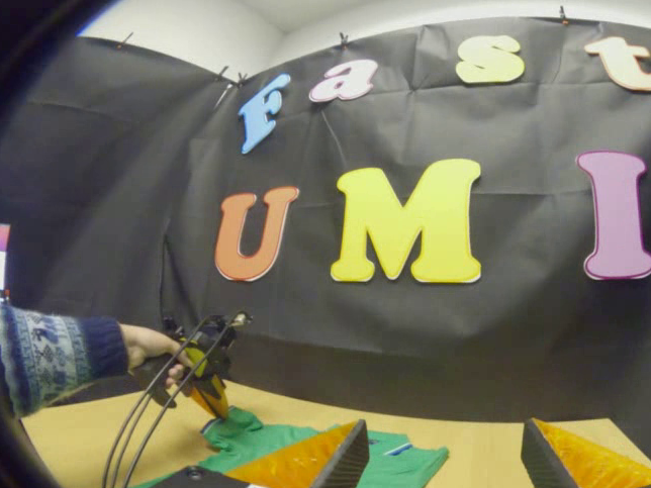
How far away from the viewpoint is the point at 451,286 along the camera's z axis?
24.35 inches

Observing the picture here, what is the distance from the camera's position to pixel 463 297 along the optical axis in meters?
0.599

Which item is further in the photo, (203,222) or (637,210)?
(203,222)

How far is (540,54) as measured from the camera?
0.630m

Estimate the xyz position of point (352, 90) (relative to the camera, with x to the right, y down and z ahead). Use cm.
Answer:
(3.7, -54.2, 92.7)

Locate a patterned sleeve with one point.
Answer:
(37, 361)

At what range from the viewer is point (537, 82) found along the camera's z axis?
2.029 ft

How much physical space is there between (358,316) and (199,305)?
1.908 feet

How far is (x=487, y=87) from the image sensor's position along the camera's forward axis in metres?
0.686

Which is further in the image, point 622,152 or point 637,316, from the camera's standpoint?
point 622,152

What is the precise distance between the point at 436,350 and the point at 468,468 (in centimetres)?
28.9

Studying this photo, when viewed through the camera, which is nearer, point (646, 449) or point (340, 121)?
point (646, 449)

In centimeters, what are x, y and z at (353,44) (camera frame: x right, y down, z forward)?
(1.1, -83.4, 101.1)

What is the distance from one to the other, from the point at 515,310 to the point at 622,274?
23.6cm

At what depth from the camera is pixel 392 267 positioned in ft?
2.289

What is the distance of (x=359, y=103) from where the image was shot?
88.4 centimetres

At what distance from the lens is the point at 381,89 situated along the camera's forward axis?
2.829 ft

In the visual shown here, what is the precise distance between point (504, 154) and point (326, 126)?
524mm
